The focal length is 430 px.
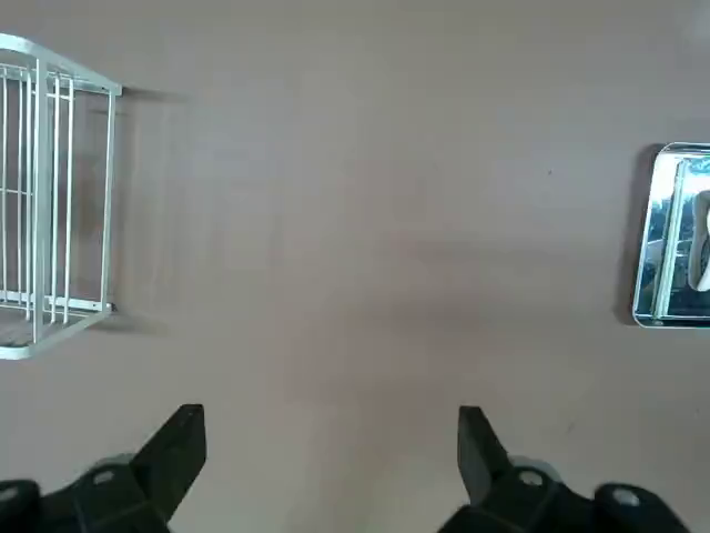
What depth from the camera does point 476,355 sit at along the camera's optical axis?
647mm

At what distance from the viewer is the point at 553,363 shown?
65.3 centimetres

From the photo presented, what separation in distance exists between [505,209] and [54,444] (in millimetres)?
758

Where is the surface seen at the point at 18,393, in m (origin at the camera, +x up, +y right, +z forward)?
(-0.180, -0.503, 0.634)

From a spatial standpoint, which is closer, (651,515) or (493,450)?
(651,515)

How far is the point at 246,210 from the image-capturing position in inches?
23.66

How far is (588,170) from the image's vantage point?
607 mm

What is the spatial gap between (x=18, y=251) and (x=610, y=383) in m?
0.89

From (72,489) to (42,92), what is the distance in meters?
0.47

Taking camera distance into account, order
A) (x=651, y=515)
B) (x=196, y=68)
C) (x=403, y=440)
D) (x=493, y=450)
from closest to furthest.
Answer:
1. (x=651, y=515)
2. (x=493, y=450)
3. (x=196, y=68)
4. (x=403, y=440)

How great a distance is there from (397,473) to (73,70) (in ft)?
2.25

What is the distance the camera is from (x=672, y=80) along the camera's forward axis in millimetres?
591

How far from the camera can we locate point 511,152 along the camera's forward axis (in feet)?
1.97

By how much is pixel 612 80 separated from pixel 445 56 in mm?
236

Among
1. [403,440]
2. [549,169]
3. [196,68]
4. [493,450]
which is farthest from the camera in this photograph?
[403,440]

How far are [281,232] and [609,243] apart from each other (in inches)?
18.77

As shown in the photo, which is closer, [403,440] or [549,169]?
[549,169]

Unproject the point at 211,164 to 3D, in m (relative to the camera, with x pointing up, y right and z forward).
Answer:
(0.148, -0.200, 0.589)

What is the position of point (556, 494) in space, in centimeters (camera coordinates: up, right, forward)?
(-4.7, 4.2, 9.1)

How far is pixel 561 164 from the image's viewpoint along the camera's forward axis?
1.984ft

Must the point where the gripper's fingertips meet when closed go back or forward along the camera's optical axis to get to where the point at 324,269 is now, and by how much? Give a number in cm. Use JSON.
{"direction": "forward", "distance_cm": 46.2}

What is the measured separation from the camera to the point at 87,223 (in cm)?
59.6

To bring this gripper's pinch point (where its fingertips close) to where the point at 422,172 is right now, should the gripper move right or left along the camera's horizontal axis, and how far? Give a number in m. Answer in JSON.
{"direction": "right", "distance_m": 0.099}

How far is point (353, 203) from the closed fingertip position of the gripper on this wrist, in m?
0.47

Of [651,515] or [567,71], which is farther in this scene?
[567,71]

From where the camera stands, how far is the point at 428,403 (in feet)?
2.15

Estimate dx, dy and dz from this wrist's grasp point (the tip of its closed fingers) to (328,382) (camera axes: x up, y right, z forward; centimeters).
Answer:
(-11.4, -3.4, 49.0)
